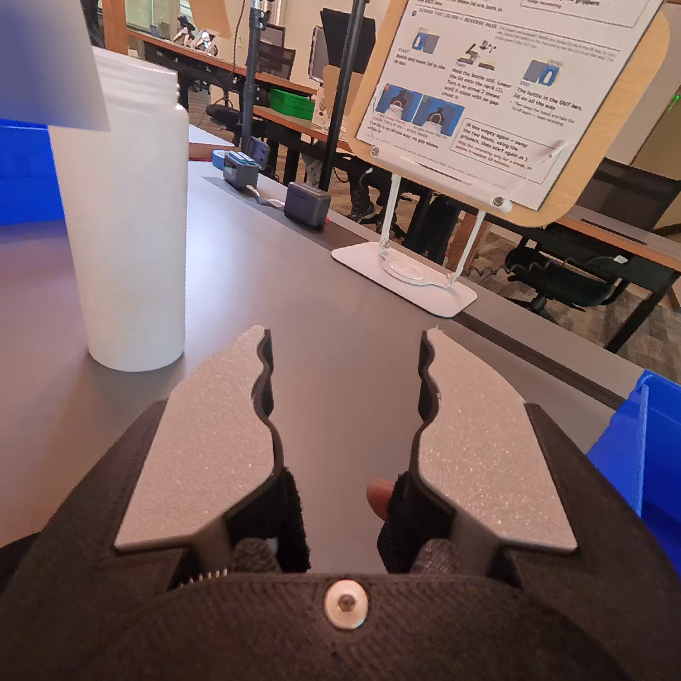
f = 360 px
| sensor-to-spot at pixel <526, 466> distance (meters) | 0.074 |
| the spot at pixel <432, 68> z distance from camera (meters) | 0.493 |
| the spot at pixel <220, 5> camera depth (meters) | 2.314 |
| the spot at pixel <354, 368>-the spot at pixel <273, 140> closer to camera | spot at pixel <354, 368> |
